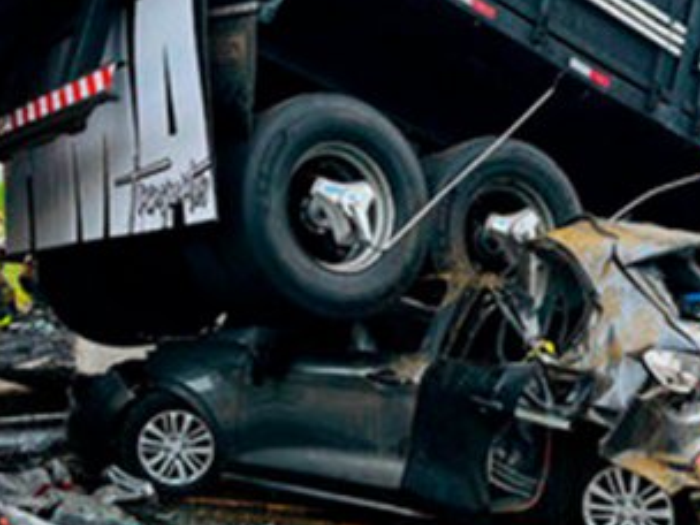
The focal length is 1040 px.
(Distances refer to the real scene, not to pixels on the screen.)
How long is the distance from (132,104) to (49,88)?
1.98ft

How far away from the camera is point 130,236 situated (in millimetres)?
5741

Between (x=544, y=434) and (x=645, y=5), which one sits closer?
(x=544, y=434)

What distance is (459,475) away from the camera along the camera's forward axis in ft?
15.8

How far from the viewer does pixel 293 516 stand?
5.31 meters

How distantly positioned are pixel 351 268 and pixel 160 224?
101 centimetres

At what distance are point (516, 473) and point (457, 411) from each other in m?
0.39

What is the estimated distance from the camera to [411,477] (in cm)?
495

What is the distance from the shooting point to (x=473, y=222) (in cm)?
632

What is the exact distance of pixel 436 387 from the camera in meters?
4.95

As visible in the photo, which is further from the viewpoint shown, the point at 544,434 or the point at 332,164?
the point at 332,164

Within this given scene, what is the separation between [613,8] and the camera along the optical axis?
19.9ft

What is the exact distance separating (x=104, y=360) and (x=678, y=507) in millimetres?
5427

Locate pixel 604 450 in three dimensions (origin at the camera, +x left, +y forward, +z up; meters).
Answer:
(-1.07, 4.39, -0.79)

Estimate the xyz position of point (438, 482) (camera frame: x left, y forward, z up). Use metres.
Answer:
(-0.41, 4.85, -1.01)

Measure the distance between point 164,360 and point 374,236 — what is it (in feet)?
4.26

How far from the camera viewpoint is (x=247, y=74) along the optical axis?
5119 mm

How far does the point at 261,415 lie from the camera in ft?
17.5

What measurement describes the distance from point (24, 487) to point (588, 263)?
9.87ft

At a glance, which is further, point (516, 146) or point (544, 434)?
point (516, 146)

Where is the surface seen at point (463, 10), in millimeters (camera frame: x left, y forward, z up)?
(-615, 5533, 1360)
